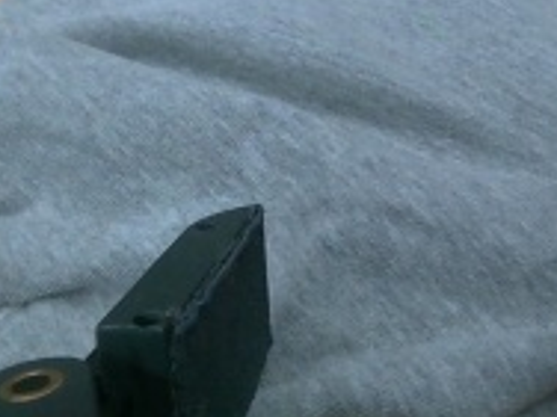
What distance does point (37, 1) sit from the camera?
8.53 inches

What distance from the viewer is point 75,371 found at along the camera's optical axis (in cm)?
6.7

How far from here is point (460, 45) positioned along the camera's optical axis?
0.497 feet

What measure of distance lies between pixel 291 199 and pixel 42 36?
0.063 metres

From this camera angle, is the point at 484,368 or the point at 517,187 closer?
the point at 484,368

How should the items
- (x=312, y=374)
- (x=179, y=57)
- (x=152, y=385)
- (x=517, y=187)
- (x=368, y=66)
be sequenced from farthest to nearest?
(x=179, y=57), (x=368, y=66), (x=517, y=187), (x=312, y=374), (x=152, y=385)

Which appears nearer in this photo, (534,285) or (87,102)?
(534,285)

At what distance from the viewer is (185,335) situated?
0.068m

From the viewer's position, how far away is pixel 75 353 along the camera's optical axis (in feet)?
0.344

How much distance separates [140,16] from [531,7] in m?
0.100

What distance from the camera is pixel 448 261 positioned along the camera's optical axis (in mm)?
111

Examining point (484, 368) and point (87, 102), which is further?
point (87, 102)

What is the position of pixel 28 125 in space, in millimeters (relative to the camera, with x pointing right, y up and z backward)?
(-47, 16, -137)

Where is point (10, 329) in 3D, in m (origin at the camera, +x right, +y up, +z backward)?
(-0.047, -0.022, -0.127)

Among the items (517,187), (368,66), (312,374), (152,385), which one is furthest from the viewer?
(368,66)

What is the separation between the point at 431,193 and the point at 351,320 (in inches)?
1.07

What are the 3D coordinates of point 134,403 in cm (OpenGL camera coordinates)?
(-1.4, -1.9, -6.8)

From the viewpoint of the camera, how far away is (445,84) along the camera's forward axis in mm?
146

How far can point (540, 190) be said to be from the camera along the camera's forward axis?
0.120 metres

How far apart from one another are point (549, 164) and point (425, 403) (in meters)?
0.059

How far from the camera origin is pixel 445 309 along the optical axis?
10.9 cm

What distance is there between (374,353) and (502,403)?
0.075 ft
